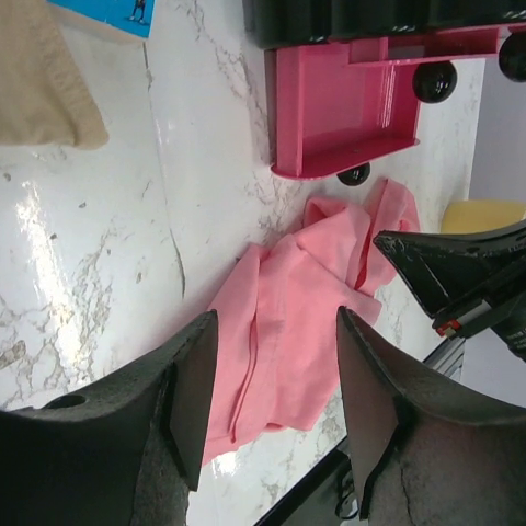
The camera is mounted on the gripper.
Q1. Vector, fingertips to the blue book, camera axes x right, y down, z forward, inches.
A1. -2.8, -5.3, 2.0

